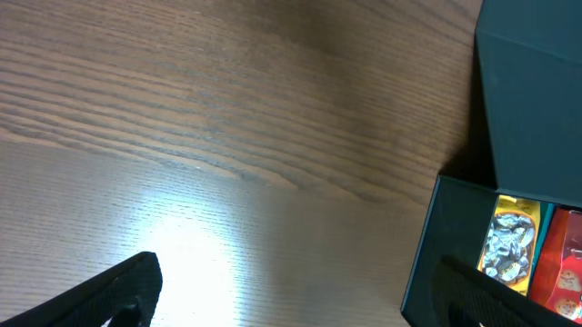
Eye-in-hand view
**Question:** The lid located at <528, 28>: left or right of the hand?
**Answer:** right

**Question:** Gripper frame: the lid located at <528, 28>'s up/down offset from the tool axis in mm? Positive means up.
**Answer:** +65

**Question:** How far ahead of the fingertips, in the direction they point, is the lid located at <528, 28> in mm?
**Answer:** 301

